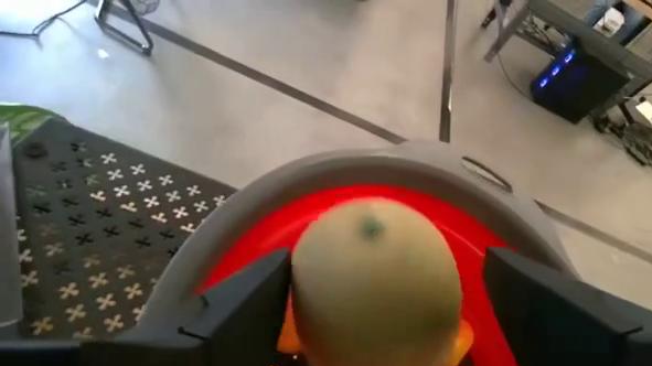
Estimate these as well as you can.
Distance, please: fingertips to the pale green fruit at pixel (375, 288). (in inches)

~1.0 inches.

